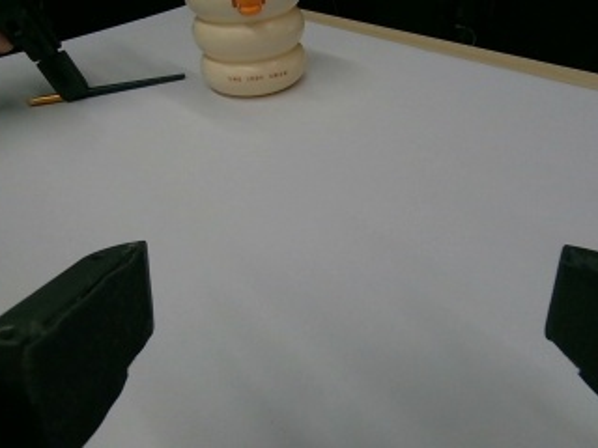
A string stretched from the pencil at pixel (137,84) to the spot at (0,120) would measure 0.129 m.
A string stretched from the spot at (85,120) to the spot at (167,53) would measure 0.161 m.
A string stretched from the spot at (144,70) to the spot at (178,40) would measure 0.093 m.
A string stretched from the spot at (447,66) to the spot at (311,49) would measure 0.153 m.
The pencil at pixel (137,84) has a depth from the camera of 0.416 m.
By my estimate, the spot at (144,70) is 0.452 m from the camera.
Looking through the camera, the spot at (0,120) is about 0.389 m away.
